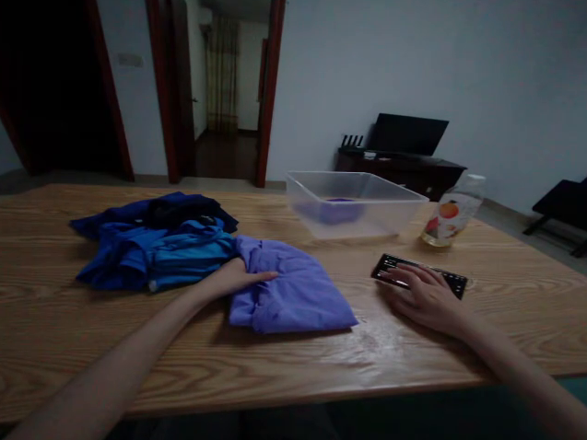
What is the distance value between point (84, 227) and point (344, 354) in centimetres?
62.2

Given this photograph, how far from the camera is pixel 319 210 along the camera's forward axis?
64.5 cm

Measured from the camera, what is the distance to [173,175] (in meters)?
2.850

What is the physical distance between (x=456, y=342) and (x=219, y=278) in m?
0.380

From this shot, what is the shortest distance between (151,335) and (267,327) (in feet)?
0.468

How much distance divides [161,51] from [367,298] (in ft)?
9.219

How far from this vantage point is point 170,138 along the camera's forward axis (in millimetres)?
2664

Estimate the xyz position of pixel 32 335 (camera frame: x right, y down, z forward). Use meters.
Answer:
(-0.346, 0.203, 0.359)

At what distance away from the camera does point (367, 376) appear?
349mm

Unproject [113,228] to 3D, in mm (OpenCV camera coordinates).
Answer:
(-327, 22, 511)

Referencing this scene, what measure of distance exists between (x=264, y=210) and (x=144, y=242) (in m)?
0.408

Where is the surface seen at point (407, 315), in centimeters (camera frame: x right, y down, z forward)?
(18.1, 20.2, 44.3)

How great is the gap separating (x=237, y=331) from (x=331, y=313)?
142 mm

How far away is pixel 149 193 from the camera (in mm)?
873

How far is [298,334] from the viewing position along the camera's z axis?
404mm

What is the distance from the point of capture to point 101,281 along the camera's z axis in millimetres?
436

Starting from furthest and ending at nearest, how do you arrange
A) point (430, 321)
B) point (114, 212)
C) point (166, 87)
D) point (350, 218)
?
point (166, 87)
point (350, 218)
point (114, 212)
point (430, 321)

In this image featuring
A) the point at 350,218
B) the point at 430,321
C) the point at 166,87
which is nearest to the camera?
the point at 430,321

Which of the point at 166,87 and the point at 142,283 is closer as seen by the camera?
the point at 142,283

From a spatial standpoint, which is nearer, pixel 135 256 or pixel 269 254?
pixel 135 256

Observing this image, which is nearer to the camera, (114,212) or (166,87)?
(114,212)

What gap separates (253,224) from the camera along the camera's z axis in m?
0.728

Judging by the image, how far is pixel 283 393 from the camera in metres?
0.320
